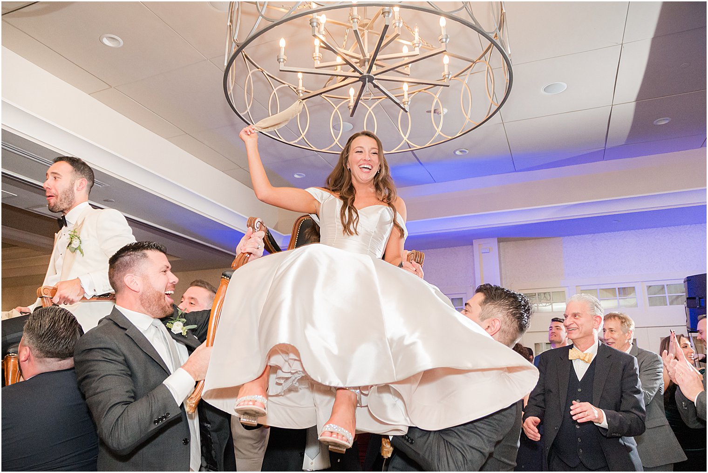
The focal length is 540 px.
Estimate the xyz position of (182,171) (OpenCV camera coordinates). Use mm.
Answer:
(-2417, -921, 7613)

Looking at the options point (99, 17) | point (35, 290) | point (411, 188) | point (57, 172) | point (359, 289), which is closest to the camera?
point (359, 289)

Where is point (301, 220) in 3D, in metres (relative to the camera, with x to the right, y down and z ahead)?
(-0.32, -0.10, 3.25)

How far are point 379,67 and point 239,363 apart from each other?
2.99 metres

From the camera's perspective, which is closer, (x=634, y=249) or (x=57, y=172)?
(x=57, y=172)

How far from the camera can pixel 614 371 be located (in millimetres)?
3354

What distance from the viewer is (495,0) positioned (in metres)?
3.48

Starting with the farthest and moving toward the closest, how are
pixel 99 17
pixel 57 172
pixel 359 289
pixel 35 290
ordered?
pixel 35 290 → pixel 99 17 → pixel 57 172 → pixel 359 289

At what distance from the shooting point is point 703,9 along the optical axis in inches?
182

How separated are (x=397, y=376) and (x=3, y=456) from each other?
5.65 ft

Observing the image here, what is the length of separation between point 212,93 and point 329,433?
515 centimetres

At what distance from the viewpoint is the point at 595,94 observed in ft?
19.8

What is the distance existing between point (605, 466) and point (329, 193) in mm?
2327

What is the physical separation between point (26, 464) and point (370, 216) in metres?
1.94

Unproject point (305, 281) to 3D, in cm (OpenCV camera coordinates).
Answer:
(-18, 17, 201)

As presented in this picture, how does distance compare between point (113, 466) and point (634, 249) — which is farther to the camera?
point (634, 249)

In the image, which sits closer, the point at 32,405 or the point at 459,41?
the point at 32,405

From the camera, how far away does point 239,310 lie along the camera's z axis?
2139mm

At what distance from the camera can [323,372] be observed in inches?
72.5

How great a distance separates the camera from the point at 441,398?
81.8 inches

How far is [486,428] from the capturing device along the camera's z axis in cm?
208

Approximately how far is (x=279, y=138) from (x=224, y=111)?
2.49 m

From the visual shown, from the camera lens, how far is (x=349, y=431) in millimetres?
1843
